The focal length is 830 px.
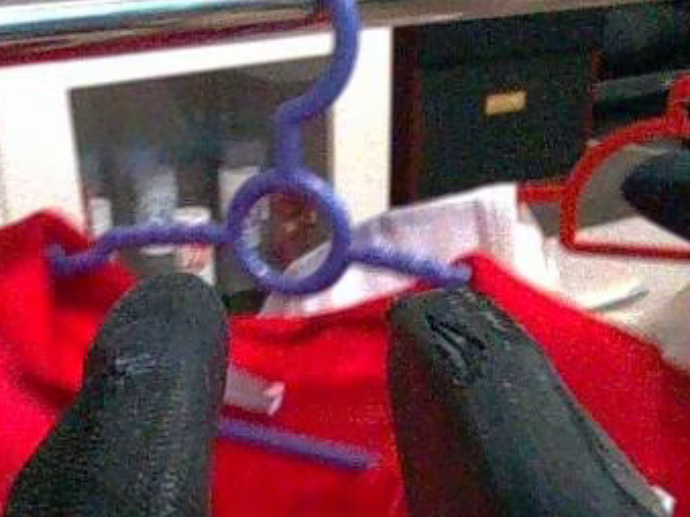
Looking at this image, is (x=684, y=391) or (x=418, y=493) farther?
(x=684, y=391)

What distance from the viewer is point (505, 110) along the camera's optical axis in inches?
36.30

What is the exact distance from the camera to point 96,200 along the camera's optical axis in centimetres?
79.0

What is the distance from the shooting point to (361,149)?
31.35 inches

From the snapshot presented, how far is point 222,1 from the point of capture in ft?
0.710

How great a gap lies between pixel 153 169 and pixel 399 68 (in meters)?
0.272

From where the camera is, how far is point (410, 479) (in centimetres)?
9.1

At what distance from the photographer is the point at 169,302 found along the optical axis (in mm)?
86

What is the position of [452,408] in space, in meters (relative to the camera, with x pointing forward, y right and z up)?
(0.075, 0.009, -0.013)

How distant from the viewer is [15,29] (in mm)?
195

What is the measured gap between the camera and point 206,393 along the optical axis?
74 millimetres

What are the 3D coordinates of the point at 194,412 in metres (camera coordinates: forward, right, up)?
(0.070, -0.013, -0.013)

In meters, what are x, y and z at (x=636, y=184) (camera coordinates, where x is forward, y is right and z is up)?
(0.219, 0.073, 0.019)

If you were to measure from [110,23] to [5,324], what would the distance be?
0.406ft

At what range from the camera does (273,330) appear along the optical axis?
0.925 feet

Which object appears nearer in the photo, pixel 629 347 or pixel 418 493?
pixel 418 493

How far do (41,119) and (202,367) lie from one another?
1.954 ft

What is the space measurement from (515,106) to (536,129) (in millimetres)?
40

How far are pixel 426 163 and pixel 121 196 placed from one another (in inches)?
12.93

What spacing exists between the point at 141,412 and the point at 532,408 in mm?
33
